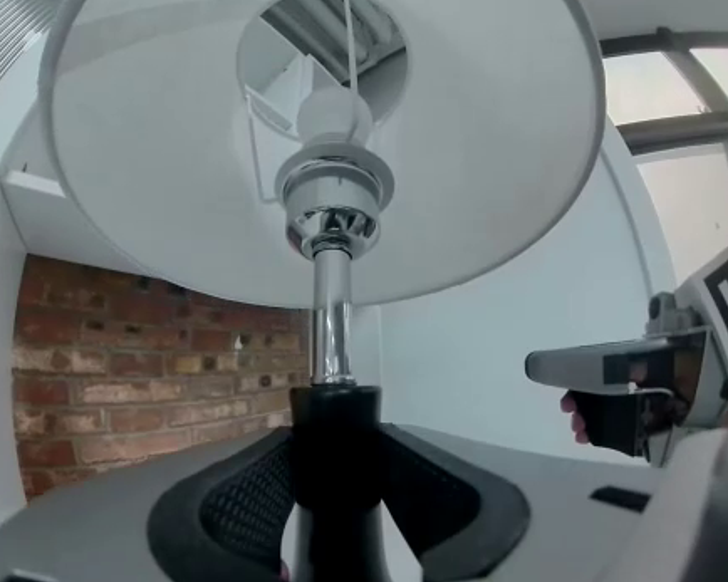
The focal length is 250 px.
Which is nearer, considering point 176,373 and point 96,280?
point 96,280

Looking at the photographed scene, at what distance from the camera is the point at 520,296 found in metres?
0.61

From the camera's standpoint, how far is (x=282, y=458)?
3.01 inches

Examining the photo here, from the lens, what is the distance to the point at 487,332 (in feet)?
2.05

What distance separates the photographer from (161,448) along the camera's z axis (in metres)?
0.38

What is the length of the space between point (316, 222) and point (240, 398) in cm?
63.5

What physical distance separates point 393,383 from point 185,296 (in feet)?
1.89

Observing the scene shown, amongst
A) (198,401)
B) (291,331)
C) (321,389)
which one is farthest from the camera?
(291,331)

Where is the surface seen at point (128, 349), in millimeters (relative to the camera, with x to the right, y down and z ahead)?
(-464, 118, 370)

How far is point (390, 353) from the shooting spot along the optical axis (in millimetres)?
699

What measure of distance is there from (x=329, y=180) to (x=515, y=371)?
0.66 metres

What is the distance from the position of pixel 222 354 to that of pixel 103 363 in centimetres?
27.3

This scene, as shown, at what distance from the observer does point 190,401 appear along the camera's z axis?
1.514 ft

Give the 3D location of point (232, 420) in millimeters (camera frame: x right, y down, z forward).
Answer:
(-324, 329, 541)

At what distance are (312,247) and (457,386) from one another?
627 mm

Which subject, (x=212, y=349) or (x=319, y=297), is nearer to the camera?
(x=319, y=297)

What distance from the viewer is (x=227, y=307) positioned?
58.7cm

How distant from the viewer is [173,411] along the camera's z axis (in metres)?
0.42

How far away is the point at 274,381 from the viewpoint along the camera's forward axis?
67.6 centimetres

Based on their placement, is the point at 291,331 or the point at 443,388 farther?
the point at 291,331

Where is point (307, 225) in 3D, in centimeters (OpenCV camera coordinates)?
(-2.4, -2.8, 10.5)

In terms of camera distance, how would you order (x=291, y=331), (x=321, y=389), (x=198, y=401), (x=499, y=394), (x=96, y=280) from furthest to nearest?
(x=291, y=331) > (x=499, y=394) > (x=198, y=401) > (x=96, y=280) > (x=321, y=389)

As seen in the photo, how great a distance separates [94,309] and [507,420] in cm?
93.1
